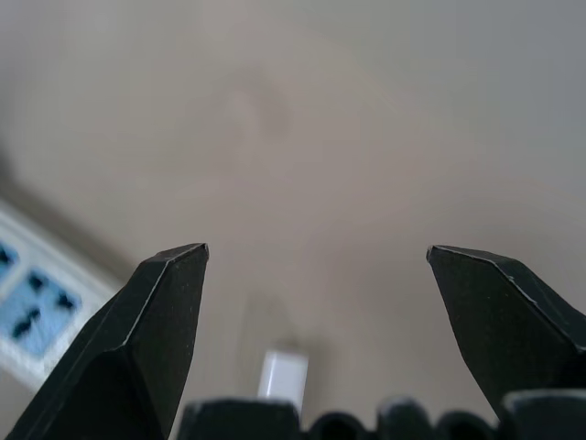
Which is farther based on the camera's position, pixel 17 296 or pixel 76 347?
pixel 17 296

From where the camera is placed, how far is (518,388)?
0.068m

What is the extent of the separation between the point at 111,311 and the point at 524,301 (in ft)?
0.246

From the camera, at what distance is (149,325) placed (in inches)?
2.53

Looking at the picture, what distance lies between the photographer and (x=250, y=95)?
26.6 cm

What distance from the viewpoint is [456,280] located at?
90 mm

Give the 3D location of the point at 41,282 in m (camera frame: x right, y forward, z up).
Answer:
(-0.135, 0.195, -0.035)

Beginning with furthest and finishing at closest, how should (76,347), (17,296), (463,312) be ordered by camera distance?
(17,296) → (463,312) → (76,347)

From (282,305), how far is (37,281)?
0.136m

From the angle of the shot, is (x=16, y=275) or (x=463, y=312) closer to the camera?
(x=463, y=312)

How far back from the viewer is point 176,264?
7.9cm

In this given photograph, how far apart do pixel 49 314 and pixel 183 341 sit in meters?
0.150

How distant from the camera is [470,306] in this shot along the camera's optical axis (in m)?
0.083

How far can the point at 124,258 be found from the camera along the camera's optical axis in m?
0.219

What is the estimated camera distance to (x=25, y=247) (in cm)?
20.4

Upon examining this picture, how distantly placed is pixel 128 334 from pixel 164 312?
1.1 centimetres

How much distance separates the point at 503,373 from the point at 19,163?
0.279m

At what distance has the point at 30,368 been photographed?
0.181 m

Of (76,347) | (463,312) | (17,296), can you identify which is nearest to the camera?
(76,347)

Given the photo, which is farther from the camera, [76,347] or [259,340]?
[259,340]

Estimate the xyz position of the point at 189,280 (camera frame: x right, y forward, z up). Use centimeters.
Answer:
(-2.4, 8.9, -1.5)

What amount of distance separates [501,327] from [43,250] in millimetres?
229

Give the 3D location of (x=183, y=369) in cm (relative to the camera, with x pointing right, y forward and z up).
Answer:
(-2.4, 8.1, -3.4)
